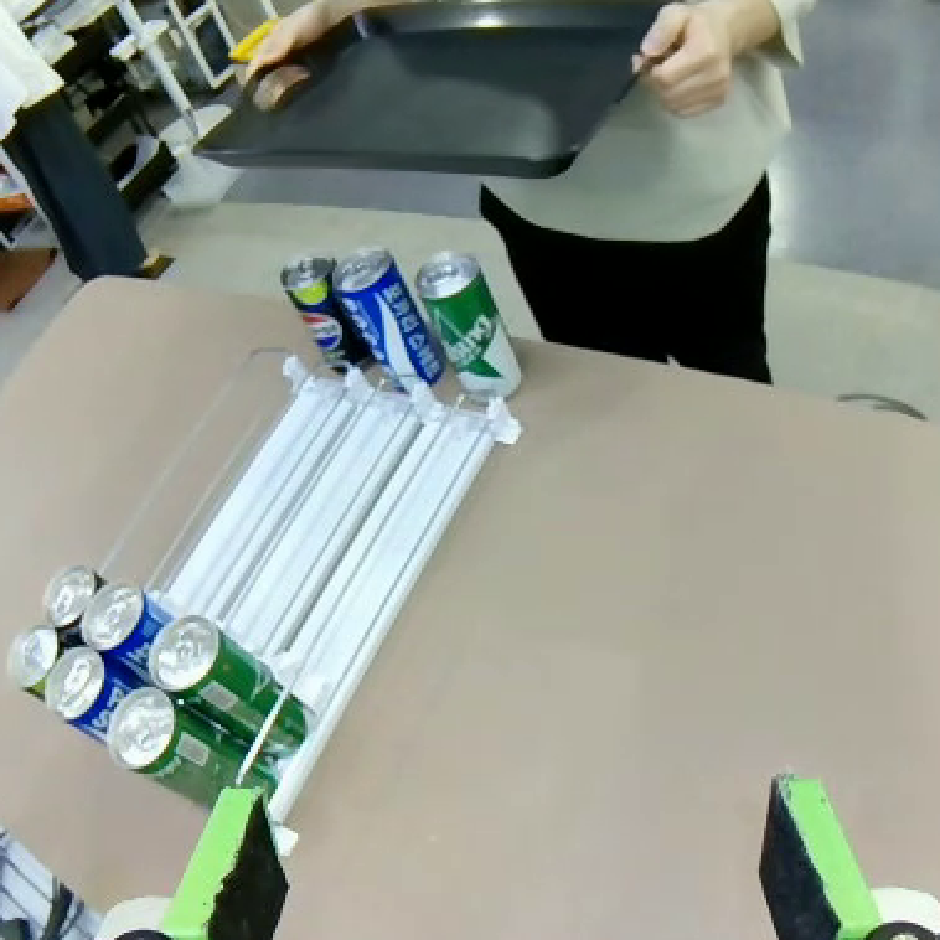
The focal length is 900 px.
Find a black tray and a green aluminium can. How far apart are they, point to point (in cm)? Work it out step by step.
Black tray: pixel (472, 85), depth ≈ 62.2 cm
Green aluminium can: pixel (455, 296), depth ≈ 65.7 cm
Gap in the image plane ≈ 15.9 cm
Depth gap = 65.7 - 62.2 = 3.5 cm
Distance = √(gap in the image plane² + depth gap²) = √(15.9² + 3.5²) = 16.3 cm
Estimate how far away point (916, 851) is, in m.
0.485
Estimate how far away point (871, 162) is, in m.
2.138
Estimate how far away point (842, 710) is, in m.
0.546
